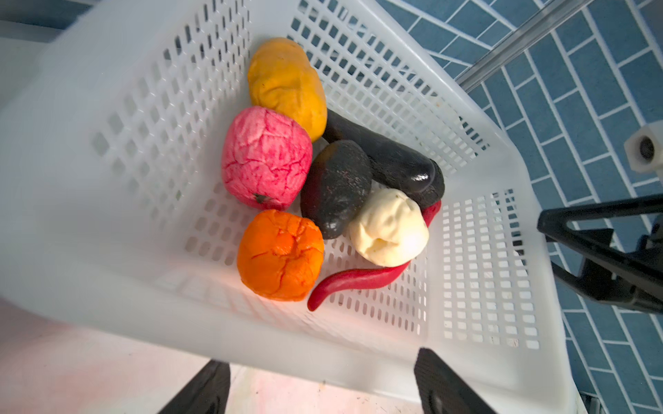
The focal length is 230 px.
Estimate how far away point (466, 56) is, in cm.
45.7
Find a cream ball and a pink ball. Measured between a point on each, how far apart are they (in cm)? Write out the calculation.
Cream ball: pixel (389, 229), depth ≈ 18.6 cm
Pink ball: pixel (265, 158), depth ≈ 14.2 cm
Gap in the image plane ≈ 9.8 cm
Depth gap = 18.6 - 14.2 = 4.4 cm
Distance = √(gap in the image plane² + depth gap²) = √(9.8² + 4.4²) = 10.7 cm
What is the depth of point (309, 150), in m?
0.167
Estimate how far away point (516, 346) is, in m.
0.204
